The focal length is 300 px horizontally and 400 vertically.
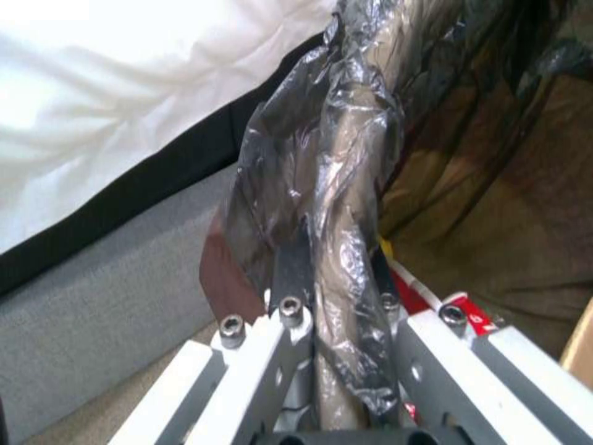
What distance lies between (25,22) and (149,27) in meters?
0.070

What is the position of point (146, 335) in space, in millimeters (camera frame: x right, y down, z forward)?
(-194, 108, 392)

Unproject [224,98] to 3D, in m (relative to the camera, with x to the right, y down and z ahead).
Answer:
(-0.068, -0.092, 0.290)

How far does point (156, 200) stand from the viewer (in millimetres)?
331

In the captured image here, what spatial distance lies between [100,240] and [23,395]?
156 millimetres

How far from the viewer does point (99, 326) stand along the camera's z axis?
0.344m

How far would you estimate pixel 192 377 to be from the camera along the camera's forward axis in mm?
79

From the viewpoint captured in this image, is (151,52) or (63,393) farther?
(63,393)

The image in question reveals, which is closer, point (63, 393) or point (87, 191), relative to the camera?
point (87, 191)

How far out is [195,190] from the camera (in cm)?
35.9

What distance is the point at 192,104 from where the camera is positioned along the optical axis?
0.894ft

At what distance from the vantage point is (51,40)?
19.0 centimetres

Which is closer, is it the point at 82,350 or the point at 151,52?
the point at 151,52

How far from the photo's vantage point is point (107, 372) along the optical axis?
38.3cm

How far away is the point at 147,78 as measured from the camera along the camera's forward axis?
23.4cm

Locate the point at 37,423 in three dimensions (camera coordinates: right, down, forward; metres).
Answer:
(-0.306, 0.177, 0.357)

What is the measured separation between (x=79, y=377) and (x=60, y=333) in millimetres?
69

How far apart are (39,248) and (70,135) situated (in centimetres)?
10.2

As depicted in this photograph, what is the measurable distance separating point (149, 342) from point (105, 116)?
25.1 centimetres

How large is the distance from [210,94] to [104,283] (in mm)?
194

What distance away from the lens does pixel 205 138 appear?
0.327 meters
